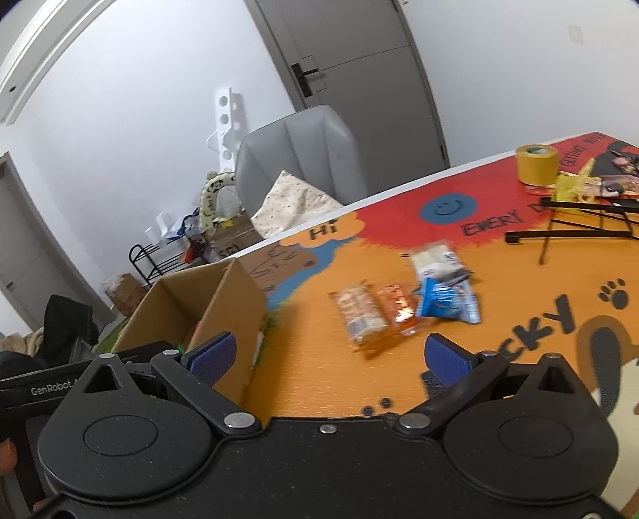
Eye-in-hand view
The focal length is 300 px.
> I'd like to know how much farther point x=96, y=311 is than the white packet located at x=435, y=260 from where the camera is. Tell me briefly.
Point x=96, y=311 sits deeper in the scene than the white packet located at x=435, y=260, by 6.3 feet.
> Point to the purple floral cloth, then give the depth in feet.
I can't answer that: there isn't a purple floral cloth in the photo.
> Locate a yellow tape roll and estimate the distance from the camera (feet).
x=536, y=165, 1.2 feet
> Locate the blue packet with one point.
x=445, y=300
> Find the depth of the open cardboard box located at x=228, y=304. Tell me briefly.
The open cardboard box located at x=228, y=304 sits 1.0 feet from the camera.
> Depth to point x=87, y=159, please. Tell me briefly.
Point x=87, y=159 sits 5.4 feet from the camera.
